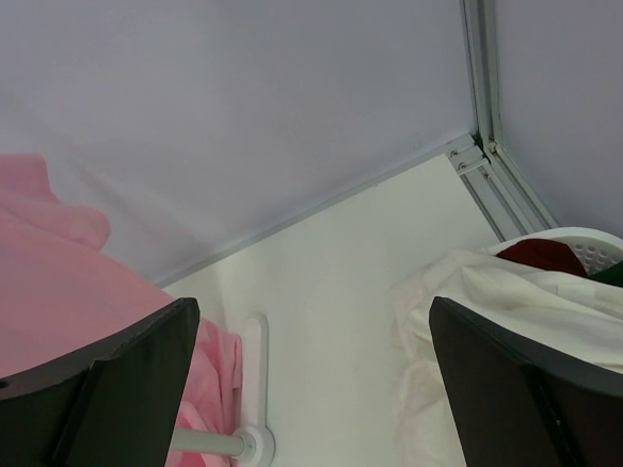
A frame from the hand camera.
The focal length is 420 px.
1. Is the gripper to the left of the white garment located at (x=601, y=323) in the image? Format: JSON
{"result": true}
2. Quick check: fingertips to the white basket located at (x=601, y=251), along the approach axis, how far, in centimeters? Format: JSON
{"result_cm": 20.5}
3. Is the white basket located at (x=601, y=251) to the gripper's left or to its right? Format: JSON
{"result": "right"}
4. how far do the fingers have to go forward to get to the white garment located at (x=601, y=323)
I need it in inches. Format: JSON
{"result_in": 3.6}
